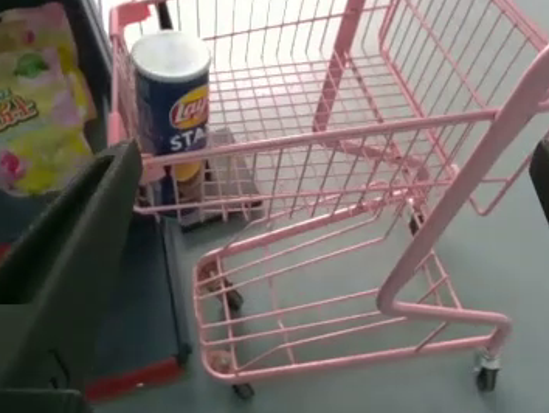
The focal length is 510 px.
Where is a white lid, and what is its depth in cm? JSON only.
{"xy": [169, 55], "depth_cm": 44.0}
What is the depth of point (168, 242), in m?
1.18
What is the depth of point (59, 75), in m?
0.65
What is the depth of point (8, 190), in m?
0.72
